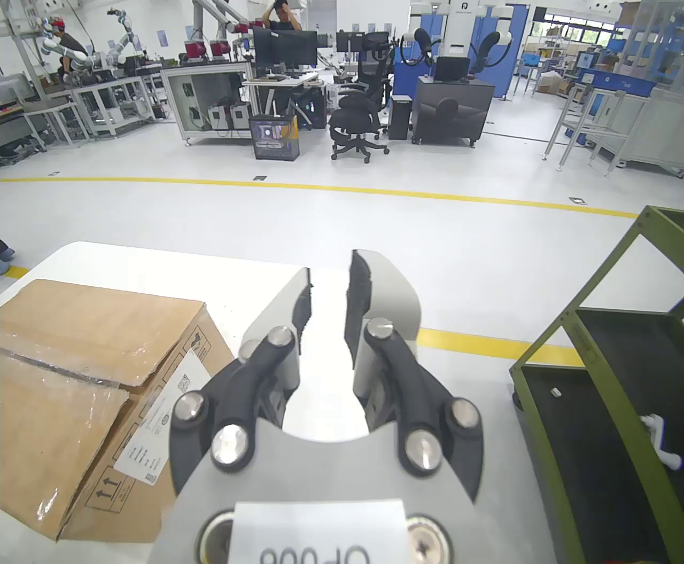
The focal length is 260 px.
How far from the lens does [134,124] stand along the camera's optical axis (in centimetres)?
435.6

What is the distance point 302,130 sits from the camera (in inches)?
143.68

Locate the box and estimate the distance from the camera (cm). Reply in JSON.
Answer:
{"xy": [80, 346], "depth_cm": 27.7}

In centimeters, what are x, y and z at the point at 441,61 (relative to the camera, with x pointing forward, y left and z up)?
(258.4, -116.3, 224.5)

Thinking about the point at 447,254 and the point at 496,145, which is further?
the point at 496,145

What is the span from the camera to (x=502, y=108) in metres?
4.655

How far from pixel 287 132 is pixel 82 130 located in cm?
367.5

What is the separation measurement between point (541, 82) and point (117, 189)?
8.088 m

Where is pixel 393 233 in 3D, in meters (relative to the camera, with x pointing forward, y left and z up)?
(1.778, -0.413, 0.271)

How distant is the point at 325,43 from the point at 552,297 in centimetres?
503.9

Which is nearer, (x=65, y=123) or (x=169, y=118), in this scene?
(x=65, y=123)

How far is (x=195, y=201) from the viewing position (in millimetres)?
2198

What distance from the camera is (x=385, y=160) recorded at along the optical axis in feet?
9.009

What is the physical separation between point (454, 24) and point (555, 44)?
4304 millimetres

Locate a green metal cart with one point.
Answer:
(599, 406)

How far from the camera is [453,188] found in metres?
2.257

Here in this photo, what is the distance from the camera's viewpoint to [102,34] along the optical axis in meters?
3.963

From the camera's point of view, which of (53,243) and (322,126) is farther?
(322,126)

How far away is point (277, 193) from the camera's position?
225.9 cm
